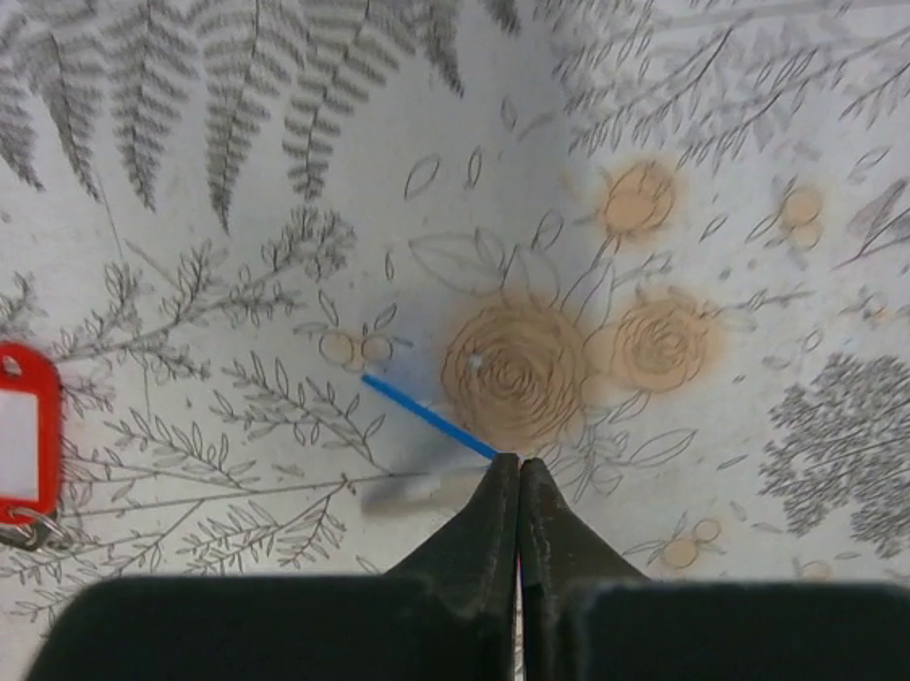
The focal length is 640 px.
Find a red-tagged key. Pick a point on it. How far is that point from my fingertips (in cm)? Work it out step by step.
Where the fingertips would meet: pixel (521, 474), depth ~ 14.9 cm
Red-tagged key: pixel (29, 387), depth ~ 16.0 cm
Ahead = object depth - fingertip depth = 16.0 - 14.9 = 1.1 cm
Right of the fingertips ~ -12.6 cm
Down from the fingertips ~ -2.1 cm
Straight-line distance = sqrt(ahead**2 + right**2 + down**2) = sqrt(1.1**2 + (-12.6)**2 + (-2.1)**2) = 12.8 cm
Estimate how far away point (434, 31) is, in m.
0.148
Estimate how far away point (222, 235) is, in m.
0.157
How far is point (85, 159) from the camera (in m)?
0.149
